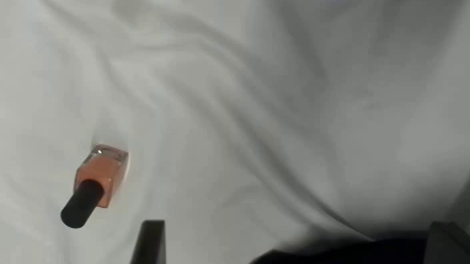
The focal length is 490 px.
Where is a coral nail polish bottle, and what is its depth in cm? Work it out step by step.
Location: (100, 173)
Endpoints: (75, 178), (113, 197)
Size in pixels = sqrt((113 - 75)**2 + (197 - 178)**2) = 42 px
Real size ~ 2.8 cm
Depth = focal length * real size / size in pixels = 490 * 2.8 / 42 = 32.7 cm
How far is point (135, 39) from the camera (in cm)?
32.9
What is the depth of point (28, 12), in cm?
33.1
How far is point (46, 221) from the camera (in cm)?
41.0
